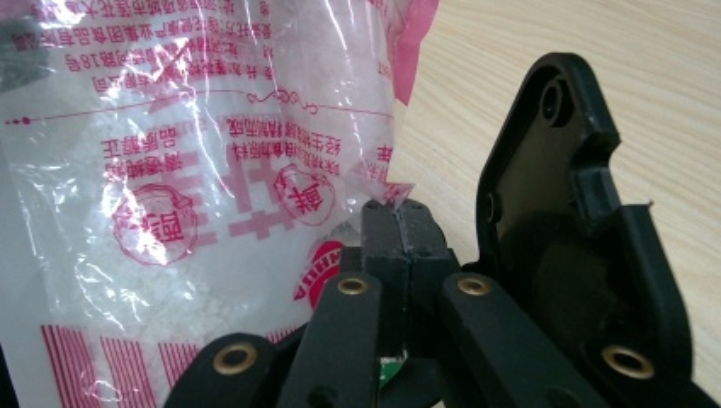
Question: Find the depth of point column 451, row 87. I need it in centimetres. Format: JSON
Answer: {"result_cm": 28.3}

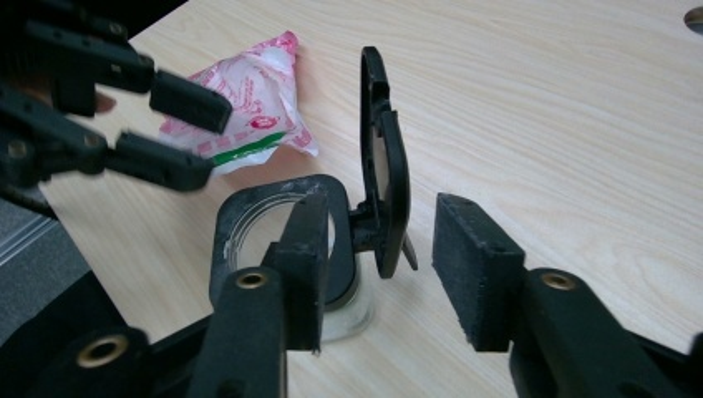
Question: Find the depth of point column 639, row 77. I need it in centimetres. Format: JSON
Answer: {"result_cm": 29.9}

